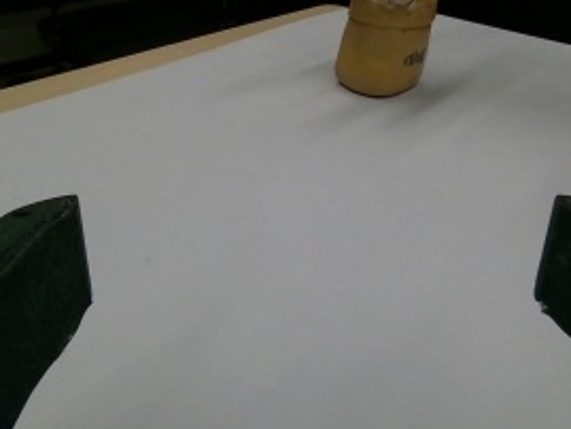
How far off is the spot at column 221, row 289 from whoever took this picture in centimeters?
22.6
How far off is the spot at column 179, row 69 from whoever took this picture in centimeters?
44.9
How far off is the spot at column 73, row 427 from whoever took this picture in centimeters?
16.9
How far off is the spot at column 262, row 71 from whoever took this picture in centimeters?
45.1
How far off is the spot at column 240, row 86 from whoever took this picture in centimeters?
42.2
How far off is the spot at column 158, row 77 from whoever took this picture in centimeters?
43.2
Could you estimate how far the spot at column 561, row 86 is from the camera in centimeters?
44.3
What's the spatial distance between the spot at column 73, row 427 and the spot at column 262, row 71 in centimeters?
36.1
